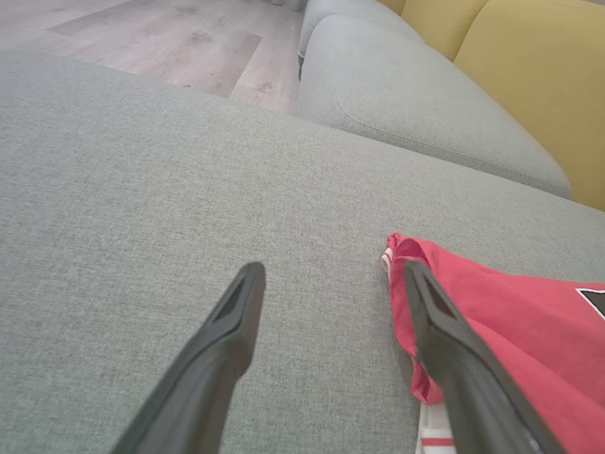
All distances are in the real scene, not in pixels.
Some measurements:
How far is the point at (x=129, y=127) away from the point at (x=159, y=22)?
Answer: About 189.2 cm.
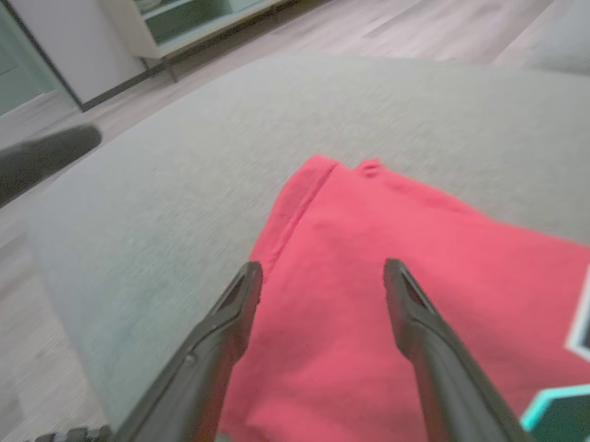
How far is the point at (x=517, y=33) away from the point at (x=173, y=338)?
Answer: About 171.2 cm.
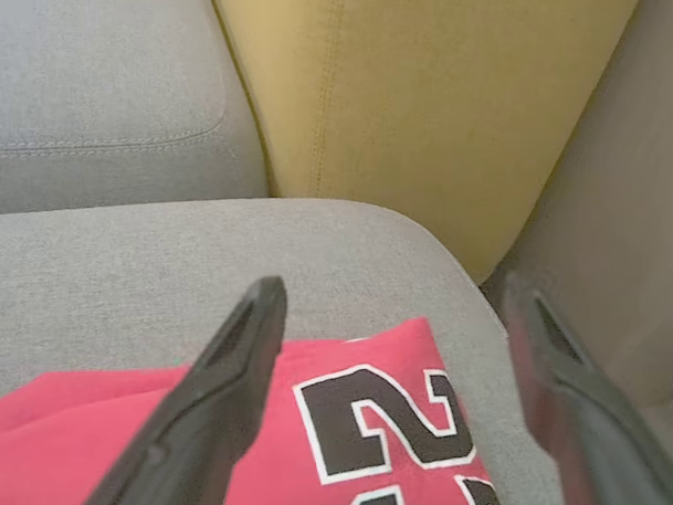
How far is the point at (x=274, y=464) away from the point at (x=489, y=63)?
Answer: About 38.2 cm.
